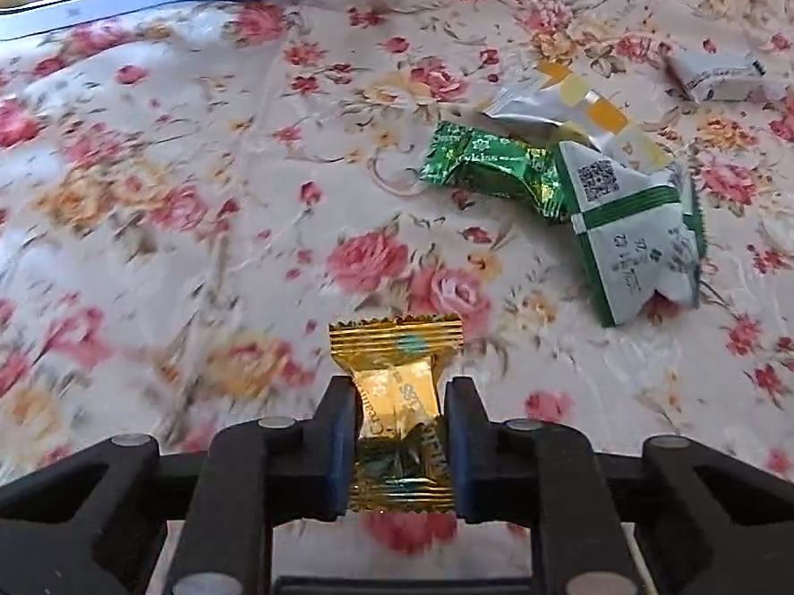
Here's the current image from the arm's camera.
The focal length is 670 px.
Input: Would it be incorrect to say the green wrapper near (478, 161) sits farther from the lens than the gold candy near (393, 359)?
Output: no
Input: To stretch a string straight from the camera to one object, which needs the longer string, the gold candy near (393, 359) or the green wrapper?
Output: the green wrapper
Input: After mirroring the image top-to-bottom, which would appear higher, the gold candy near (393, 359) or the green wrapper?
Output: the gold candy
